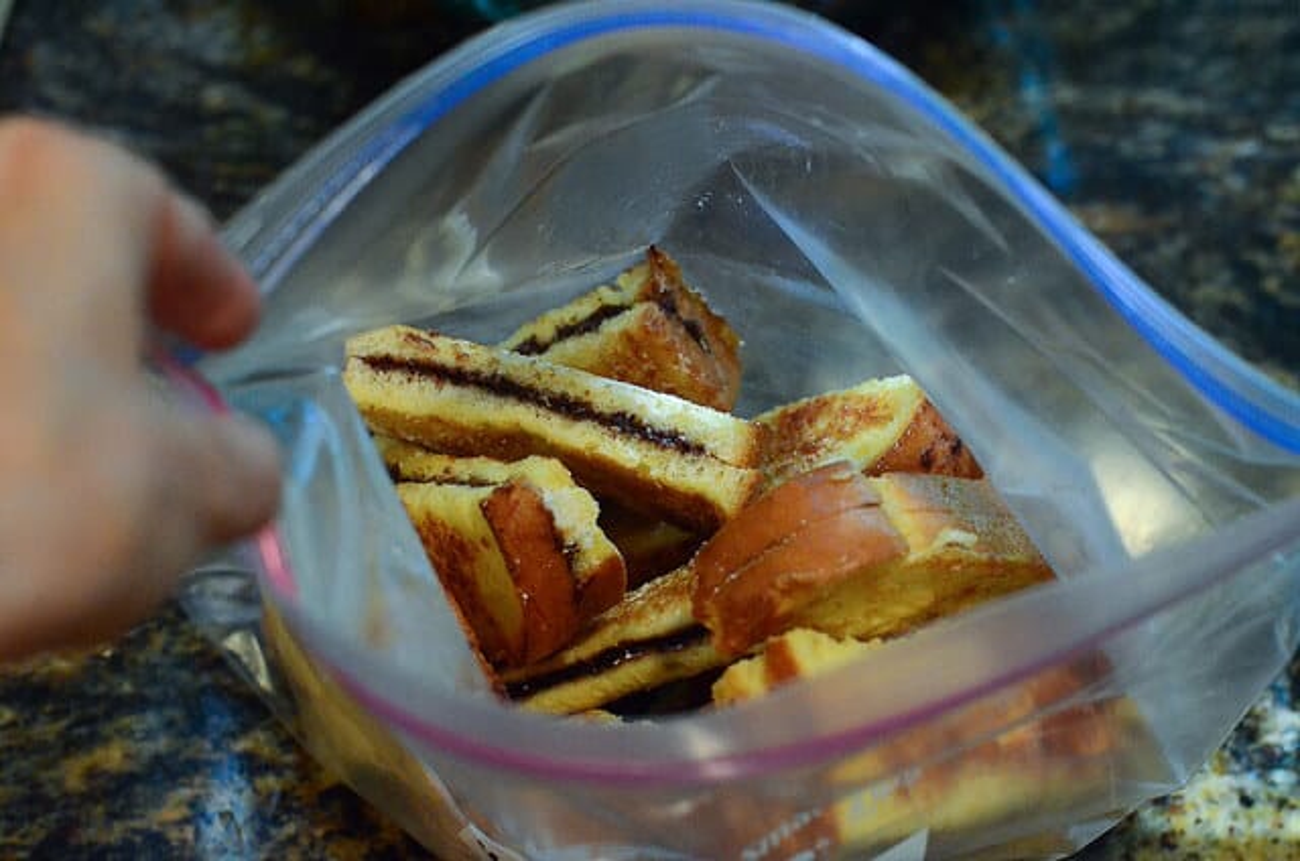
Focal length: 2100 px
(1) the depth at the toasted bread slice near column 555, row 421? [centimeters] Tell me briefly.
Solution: 41.6 cm.
